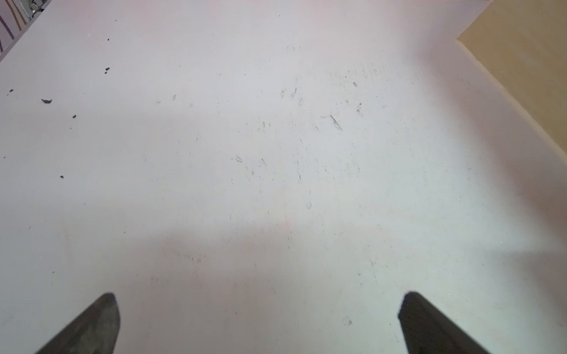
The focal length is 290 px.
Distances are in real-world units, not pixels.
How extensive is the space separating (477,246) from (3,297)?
275 mm

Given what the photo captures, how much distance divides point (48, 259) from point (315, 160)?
17.8cm

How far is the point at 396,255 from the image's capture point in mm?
186

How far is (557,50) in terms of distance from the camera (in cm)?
17.7

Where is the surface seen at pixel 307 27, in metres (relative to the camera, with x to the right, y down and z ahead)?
(0.026, -0.158, 0.315)

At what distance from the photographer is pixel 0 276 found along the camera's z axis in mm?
154

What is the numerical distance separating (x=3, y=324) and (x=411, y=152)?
0.887ft

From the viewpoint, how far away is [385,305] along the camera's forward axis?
170mm

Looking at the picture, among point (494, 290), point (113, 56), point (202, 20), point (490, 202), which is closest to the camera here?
point (494, 290)

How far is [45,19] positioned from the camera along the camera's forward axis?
0.937 feet

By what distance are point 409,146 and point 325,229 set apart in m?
0.10

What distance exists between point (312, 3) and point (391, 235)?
28.3cm

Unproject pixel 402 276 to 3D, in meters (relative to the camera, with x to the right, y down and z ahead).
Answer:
(0.067, 0.053, 0.180)

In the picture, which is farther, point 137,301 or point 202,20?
point 202,20

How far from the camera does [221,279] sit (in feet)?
0.55

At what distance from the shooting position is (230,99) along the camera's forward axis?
244 millimetres

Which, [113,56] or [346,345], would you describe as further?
[113,56]

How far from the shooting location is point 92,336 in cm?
8.1

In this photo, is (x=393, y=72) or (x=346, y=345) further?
(x=393, y=72)

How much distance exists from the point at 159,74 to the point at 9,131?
122 mm

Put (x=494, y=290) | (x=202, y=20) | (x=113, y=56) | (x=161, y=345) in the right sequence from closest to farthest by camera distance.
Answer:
(x=161, y=345), (x=494, y=290), (x=113, y=56), (x=202, y=20)

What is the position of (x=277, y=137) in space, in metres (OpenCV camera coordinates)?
(-0.006, -0.030, 0.225)

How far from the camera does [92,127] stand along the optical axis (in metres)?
0.21
